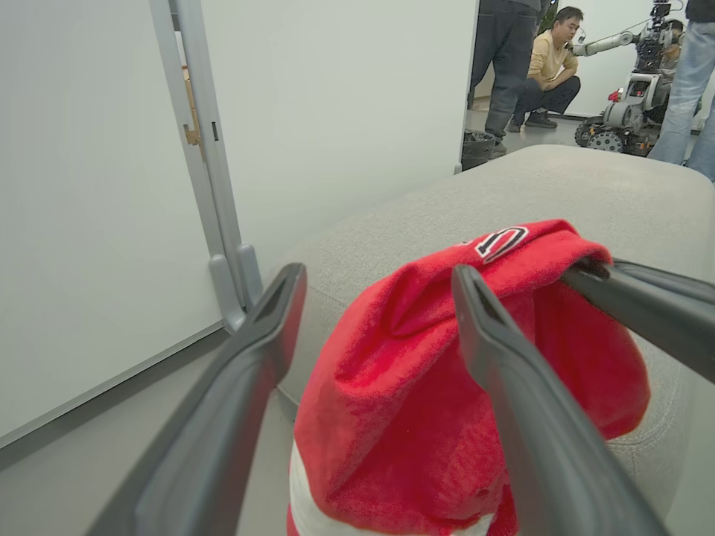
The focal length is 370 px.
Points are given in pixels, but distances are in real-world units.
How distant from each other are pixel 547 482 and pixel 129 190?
2.346 ft

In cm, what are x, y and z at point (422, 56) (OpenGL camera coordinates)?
(19.6, 63.7, -106.2)

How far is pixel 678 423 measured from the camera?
31.1 cm

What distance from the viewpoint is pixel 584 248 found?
12.8 centimetres

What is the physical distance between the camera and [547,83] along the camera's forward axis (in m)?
2.776

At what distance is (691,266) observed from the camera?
18.61 inches

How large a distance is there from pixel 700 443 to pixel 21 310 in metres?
1.161

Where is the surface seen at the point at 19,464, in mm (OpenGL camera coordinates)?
(-588, -344, -630)

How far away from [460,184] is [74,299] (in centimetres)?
74.8

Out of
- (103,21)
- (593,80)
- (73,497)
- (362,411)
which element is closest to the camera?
(362,411)

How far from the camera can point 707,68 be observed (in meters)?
1.615

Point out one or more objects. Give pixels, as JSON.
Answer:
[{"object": "clothing", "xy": [412, 386]}]

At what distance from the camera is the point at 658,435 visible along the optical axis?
0.302m

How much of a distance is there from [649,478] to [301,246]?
49.6cm

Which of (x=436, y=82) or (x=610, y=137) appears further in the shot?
(x=610, y=137)

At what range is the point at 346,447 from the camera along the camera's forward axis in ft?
0.390

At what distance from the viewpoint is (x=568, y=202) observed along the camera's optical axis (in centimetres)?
65.9

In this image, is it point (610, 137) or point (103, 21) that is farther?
point (610, 137)
